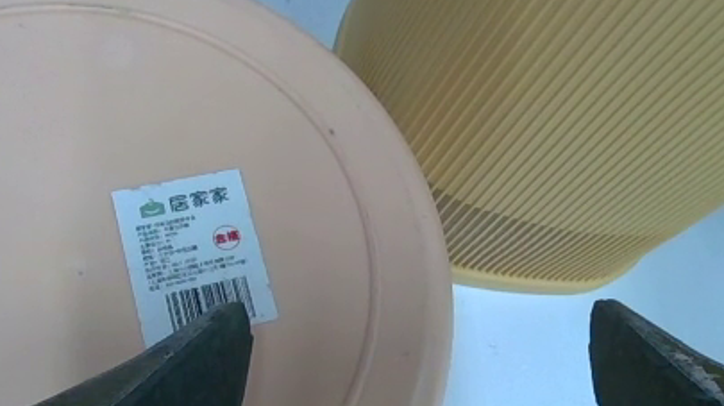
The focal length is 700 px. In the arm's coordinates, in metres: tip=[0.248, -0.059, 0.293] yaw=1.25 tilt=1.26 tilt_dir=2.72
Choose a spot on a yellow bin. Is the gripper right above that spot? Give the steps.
Yellow bin: at (628, 2)
Where the gripper would land: (377, 348)
Gap right in the picture ~ 0.079 m
Gap up in the picture ~ 0.117 m
Picture right, in the arm's axes = (cos(yaw), sin(yaw)) = (cos(1.25), sin(1.25)) = (0.315, 0.949)
Picture up, in the arm's axes = (-sin(yaw), cos(yaw)) = (-0.949, 0.315)
Move = gap right * picture right + gap up * picture up = 0.079 * (0.315, 0.949) + 0.117 * (-0.949, 0.315) = (-0.086, 0.112) m
Target = tip + move = (0.248, -0.059) + (-0.086, 0.112) = (0.162, 0.053) m
Length of the move = sqrt((-0.086)**2 + 0.112**2) = 0.141 m
Lined up (within 0.02 m)? 0.141 >= 0.02, so no
